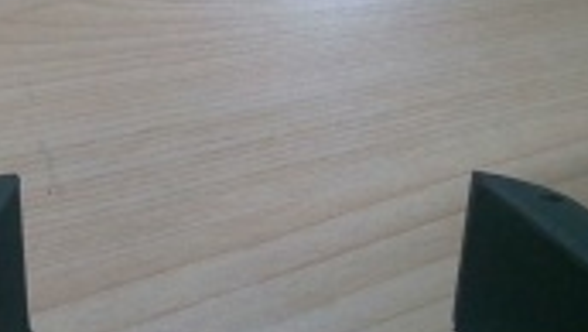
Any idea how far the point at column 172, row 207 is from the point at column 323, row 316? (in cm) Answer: about 4.9 cm
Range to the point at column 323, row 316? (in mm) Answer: about 185 mm
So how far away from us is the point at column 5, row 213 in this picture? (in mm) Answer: about 90 mm
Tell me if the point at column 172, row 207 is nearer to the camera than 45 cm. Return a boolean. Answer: true
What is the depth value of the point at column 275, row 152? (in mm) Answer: about 214 mm
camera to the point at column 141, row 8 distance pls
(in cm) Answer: about 24.2 cm
